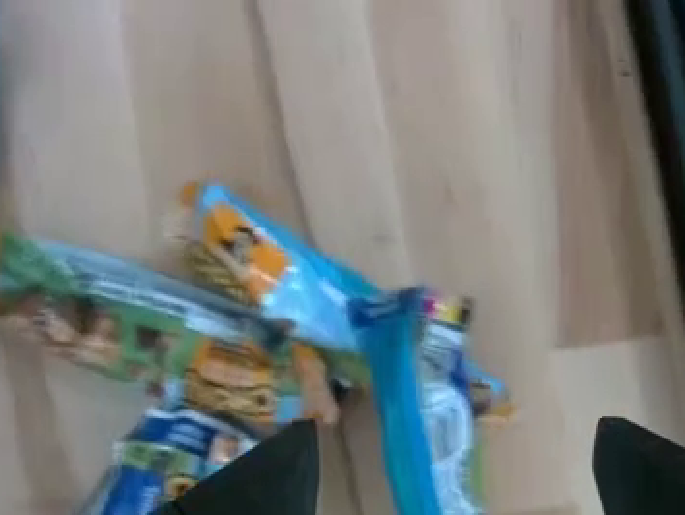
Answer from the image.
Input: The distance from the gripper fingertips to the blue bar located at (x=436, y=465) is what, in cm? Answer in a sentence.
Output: The blue bar located at (x=436, y=465) sits 6.9 centimetres from the gripper's fingertips.
